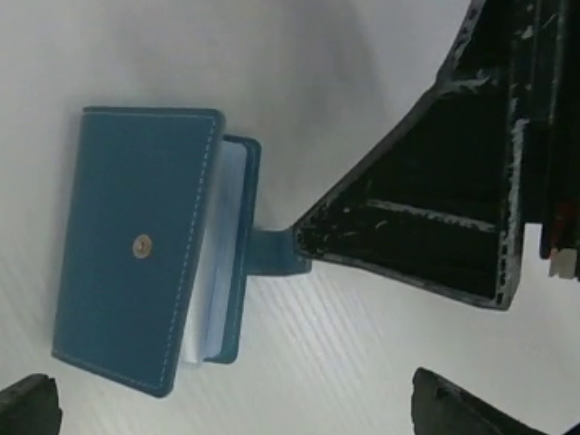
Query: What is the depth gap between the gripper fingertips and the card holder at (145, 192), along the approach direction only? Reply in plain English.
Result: That'd be 107 millimetres.
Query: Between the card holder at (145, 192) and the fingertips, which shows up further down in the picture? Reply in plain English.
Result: The fingertips are further down in the picture.
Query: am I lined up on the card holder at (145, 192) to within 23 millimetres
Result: no
